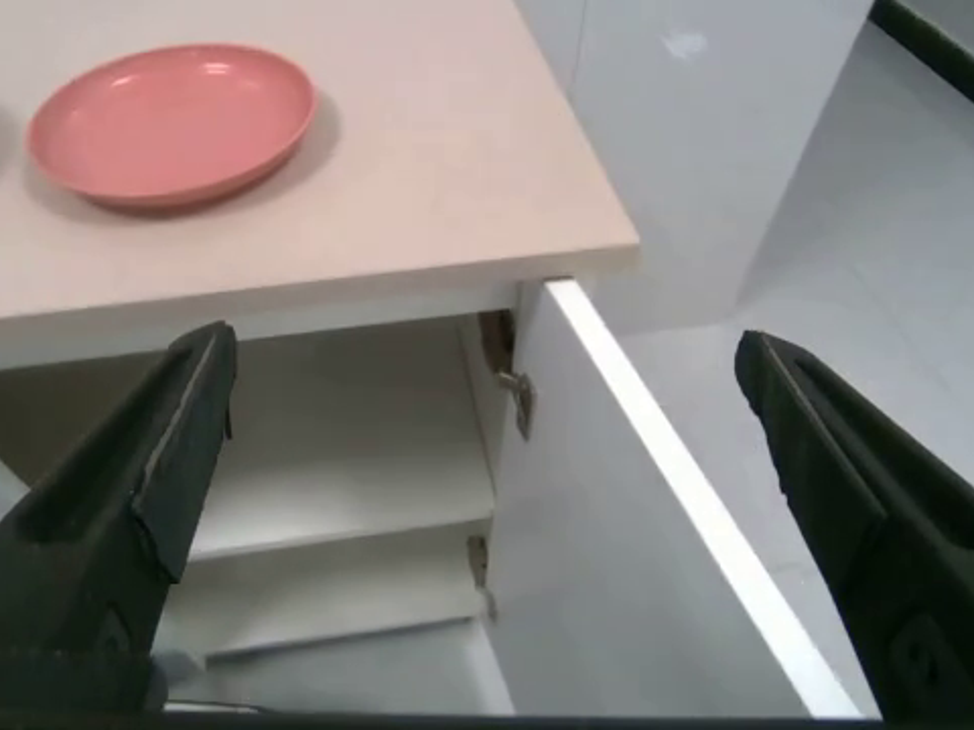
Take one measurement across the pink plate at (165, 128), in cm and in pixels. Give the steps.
Real span ≈ 16.9 cm
Edge pixels: (34, 161), (314, 91)
Span in pixels = √((314 - 34)² + (161 - 91)²) = 289 px
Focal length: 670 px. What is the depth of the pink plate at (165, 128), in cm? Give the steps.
Distance = focal length · real span / span in pixels = 670 · 16.9 / 289 = 39.2 cm
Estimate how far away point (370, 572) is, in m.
0.881
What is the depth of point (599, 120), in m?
0.982
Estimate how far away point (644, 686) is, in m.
0.383
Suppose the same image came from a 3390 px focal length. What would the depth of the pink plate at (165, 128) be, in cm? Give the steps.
Distance = focal length · real span / span in pixels = 3390 · 16.9 / 289 = 198.2 cm
